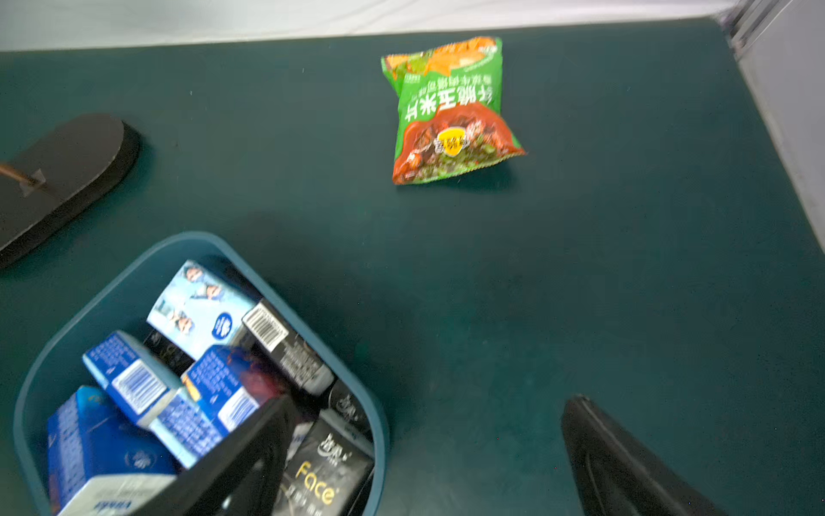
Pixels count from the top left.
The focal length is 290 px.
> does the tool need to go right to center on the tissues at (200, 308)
nope
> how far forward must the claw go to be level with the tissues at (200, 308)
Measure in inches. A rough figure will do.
5 in
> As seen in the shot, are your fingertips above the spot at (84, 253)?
nope
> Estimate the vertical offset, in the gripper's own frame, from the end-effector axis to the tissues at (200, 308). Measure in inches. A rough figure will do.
down 2 in
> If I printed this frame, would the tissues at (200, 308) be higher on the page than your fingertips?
yep
